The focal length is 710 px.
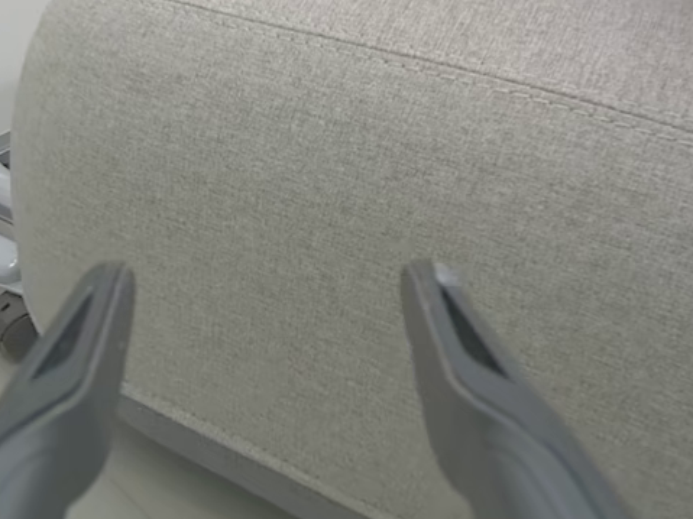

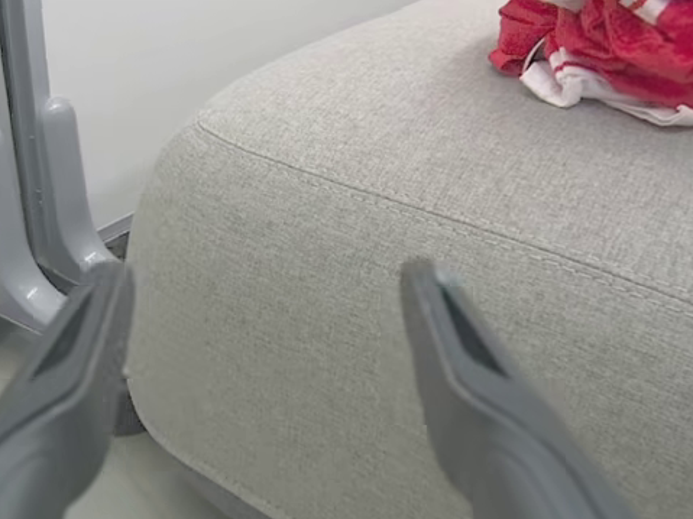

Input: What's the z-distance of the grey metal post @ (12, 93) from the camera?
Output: about 0.601 metres
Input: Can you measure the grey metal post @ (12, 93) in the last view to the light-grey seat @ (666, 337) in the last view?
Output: about 0.554 metres
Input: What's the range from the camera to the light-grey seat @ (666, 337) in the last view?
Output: about 0.283 metres
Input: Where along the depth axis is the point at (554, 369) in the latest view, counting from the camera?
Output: about 0.299 metres
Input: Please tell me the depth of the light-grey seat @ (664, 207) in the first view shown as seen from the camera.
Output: about 0.236 metres
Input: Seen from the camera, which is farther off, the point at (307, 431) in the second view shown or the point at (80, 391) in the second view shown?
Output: the point at (307, 431) in the second view shown
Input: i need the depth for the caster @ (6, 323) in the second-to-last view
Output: about 0.532 metres
